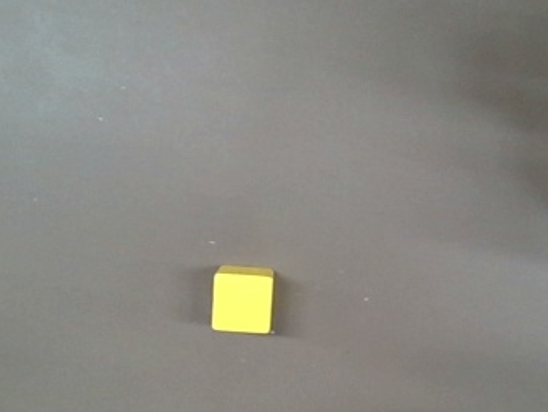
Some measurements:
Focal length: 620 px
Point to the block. column 243, row 300
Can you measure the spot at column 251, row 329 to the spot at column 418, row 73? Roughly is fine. 27 cm
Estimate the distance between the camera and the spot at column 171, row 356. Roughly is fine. 58 cm
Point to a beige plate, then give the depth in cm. Not in frame
